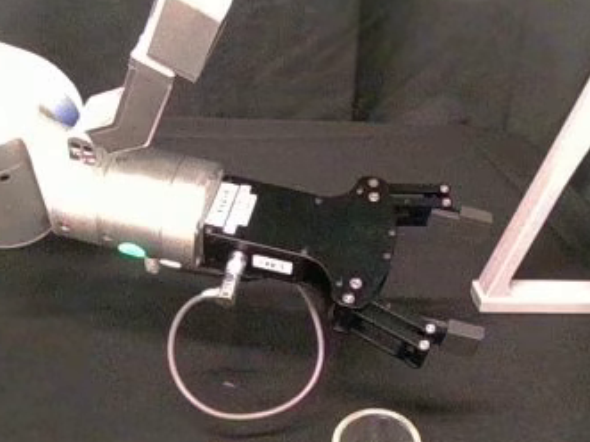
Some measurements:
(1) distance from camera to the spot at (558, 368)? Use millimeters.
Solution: ~464 mm.
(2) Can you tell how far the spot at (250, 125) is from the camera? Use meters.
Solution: ~0.78 m.
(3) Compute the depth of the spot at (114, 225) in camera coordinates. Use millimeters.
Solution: ~360 mm.
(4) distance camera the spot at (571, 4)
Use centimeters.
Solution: ~76 cm.
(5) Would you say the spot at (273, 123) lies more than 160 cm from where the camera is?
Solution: No.
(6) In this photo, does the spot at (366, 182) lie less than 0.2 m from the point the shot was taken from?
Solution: No.
